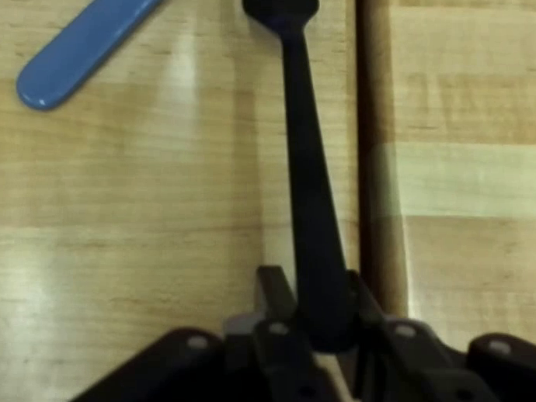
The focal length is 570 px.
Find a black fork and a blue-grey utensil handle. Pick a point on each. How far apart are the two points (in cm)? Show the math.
Black fork: pixel (283, 10), depth ≈ 19.5 cm
Blue-grey utensil handle: pixel (73, 54), depth ≈ 19.5 cm
Gap across the image ≈ 7.4 cm
Depth gap = 19.5 − 19.5 = 0.0 cm
Distance = √(gap across the image² + depth gap²) = √(7.4² + 0.0²) = 7.4 cm
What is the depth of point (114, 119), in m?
0.20
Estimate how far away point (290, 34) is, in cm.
19.1
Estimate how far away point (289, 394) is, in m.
0.10
